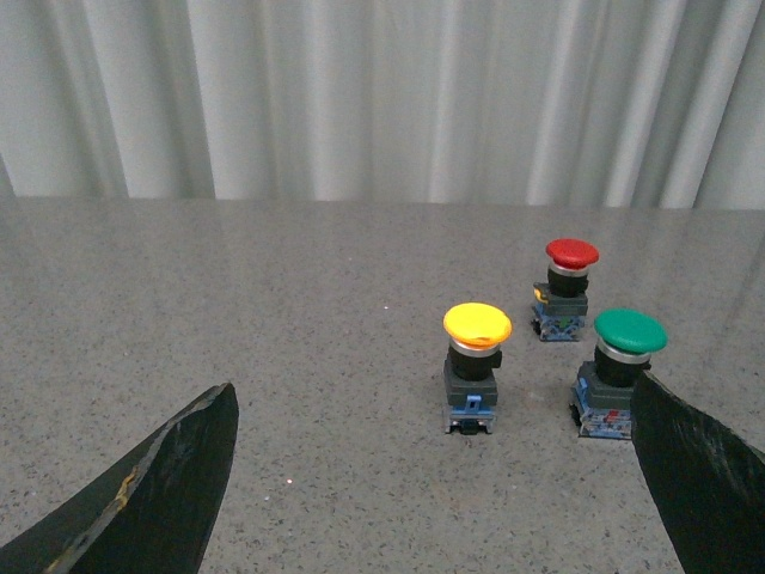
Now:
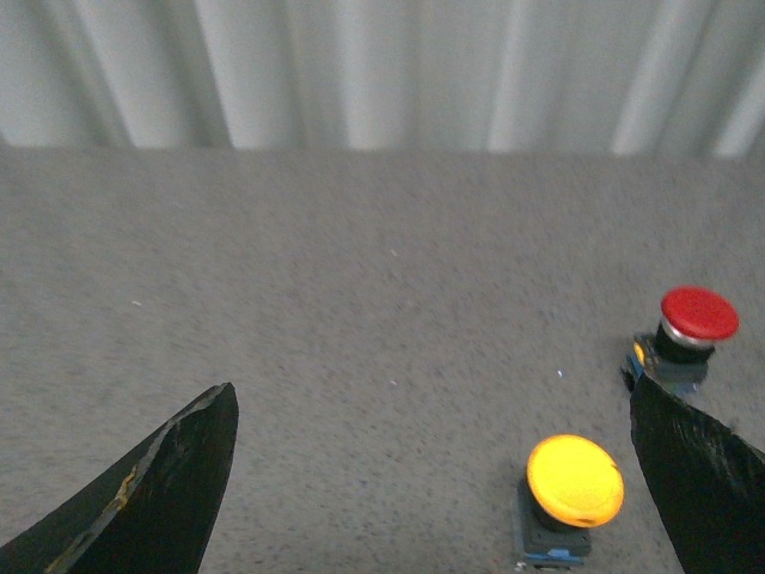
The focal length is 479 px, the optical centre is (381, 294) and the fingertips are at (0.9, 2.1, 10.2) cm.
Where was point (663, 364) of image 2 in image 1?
[555, 298]
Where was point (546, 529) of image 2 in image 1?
[462, 378]
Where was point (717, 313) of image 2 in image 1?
[585, 250]
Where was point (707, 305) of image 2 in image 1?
[578, 246]
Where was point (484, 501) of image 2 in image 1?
[420, 398]
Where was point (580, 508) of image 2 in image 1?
[480, 333]
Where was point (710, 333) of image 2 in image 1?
[581, 260]
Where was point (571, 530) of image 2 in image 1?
[480, 370]
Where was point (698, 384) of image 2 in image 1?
[584, 316]
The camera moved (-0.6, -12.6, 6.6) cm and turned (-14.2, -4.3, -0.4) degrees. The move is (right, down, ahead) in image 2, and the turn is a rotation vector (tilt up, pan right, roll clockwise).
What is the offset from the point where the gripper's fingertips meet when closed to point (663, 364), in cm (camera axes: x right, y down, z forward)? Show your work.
In image 1: (555, 298)
Lens distortion: small
Without the rotation = (555, 298) rotated by (14.2, 4.3, 0.4) degrees = (603, 177)
Parallax in y = 177 - 364 = -187 px
Pixels from centre = 177 - 294 = -117 px
Depth = (focal length · move down - pixels from centre · move ahead) / parallax = (479 · (-12.6) - (-117) · 6.6) / (-187) = (-6035.4 - (-772.2)) / (-187) = -5263.2 / (-187) = 28.1 cm
Right of the camera ≈ 16.7 cm
Down from the camera ≈ 4.2 cm
From the fingertips = (right, down, depth) - fingertips = (16.7, 4.2, 28.1) - (0.9, 2.1, 10.2) = (15.8, 2.1, 17.9) cm
Would closing now pinch that exact spot? no
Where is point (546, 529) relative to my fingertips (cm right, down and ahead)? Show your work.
In image 1: (462, 378)
Lens distortion: small
Without the rotation = (462, 378) rotated by (14.2, 4.3, 0.4) degrees = (498, 259)
Parallax in y = 259 - 529 = -270 px
Pixels from centre = 259 - 294 = -35 px
Depth = (focal length · move down - pixels from centre · move ahead) / parallax = (479 · (-12.6) - (-35) · 6.6) / (-270) = (-6035.4 - (-231)) / (-270) = -5804.4 / (-270) = 21.5 cm
Right of the camera ≈ 7.5 cm
Down from the camera ≈ 10.7 cm
From the fingertips = (right, down, depth) - fingertips = (7.5, 10.7, 21.5) - (0.9, 2.1, 10.2) = (6.6, 8.6, 11.3) cm
Would closing now pinch that exact spot? no
